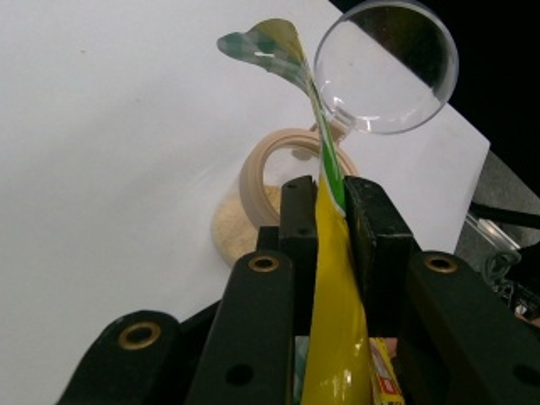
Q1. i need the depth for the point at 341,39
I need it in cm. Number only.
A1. 20.0

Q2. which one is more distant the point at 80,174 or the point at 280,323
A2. point at 80,174

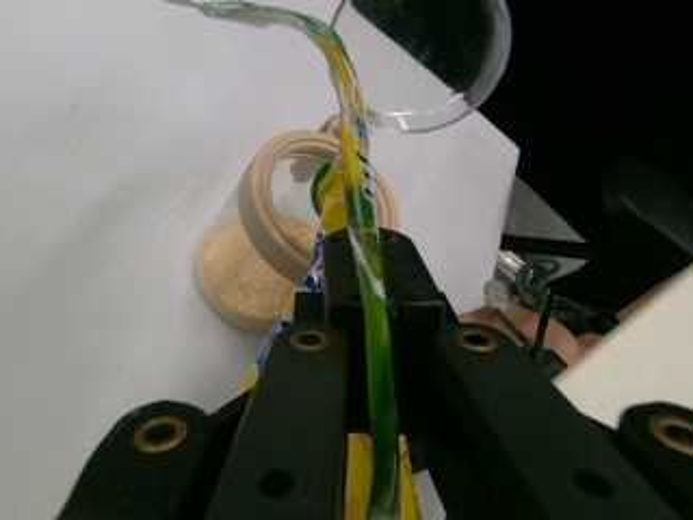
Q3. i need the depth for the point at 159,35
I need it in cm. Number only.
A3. 31.9

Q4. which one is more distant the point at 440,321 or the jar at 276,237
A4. jar at 276,237

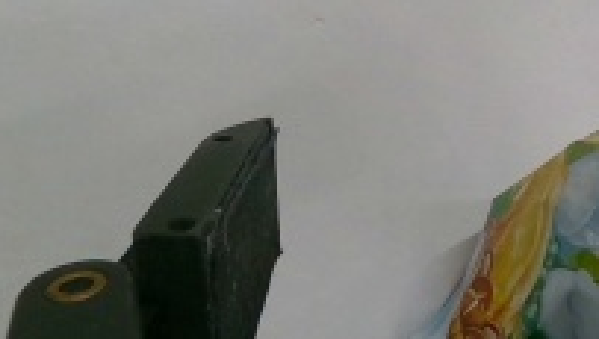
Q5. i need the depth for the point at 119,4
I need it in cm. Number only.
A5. 21.4

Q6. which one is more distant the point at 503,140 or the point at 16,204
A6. point at 503,140

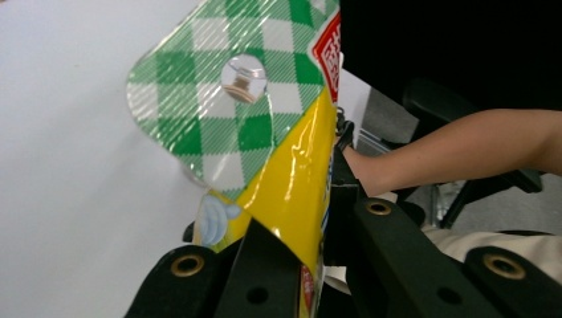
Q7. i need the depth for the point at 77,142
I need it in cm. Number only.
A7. 30.4

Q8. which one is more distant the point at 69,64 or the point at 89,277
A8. point at 69,64

